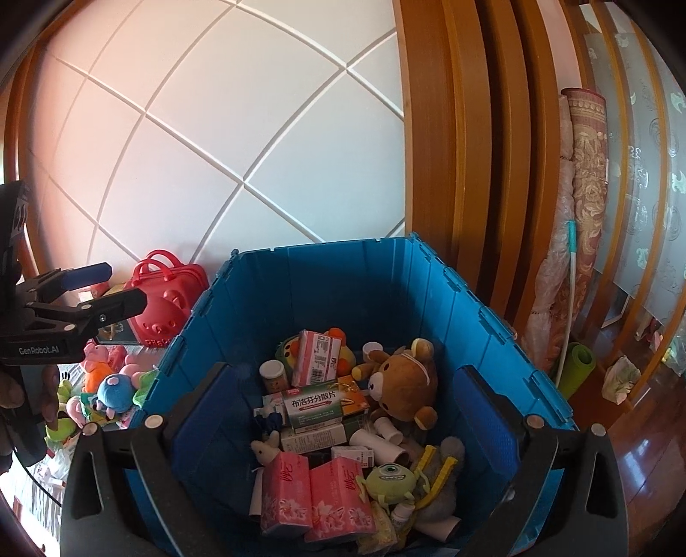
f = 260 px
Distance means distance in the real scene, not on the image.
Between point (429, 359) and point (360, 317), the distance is 276 millimeters.
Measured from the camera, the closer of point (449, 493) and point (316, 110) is point (449, 493).
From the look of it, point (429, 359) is 392 millimeters from the camera.
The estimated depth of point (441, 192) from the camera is 603 millimeters.
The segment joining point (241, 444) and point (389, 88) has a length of 871 millimeters.
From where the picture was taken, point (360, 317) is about 648 millimeters away.
